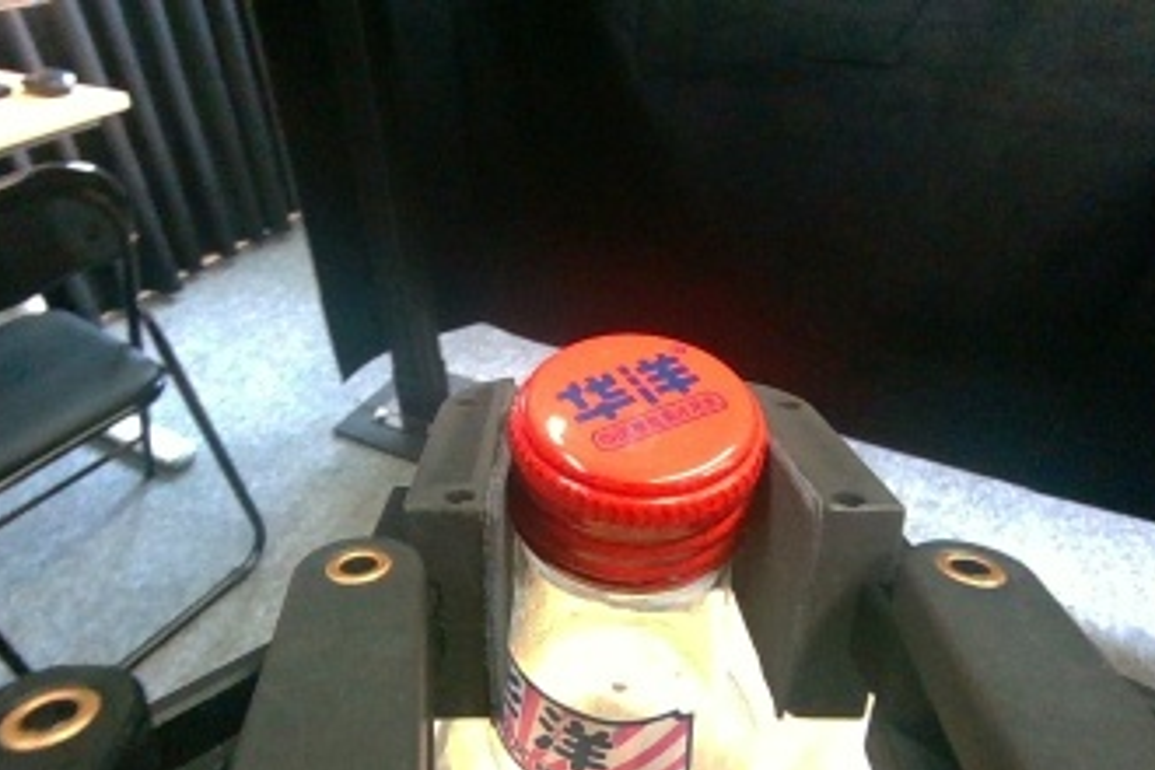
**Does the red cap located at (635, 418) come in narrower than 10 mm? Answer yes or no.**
no

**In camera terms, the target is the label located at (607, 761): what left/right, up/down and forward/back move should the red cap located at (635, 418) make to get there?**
left by 3 mm, down by 44 mm, forward by 6 mm

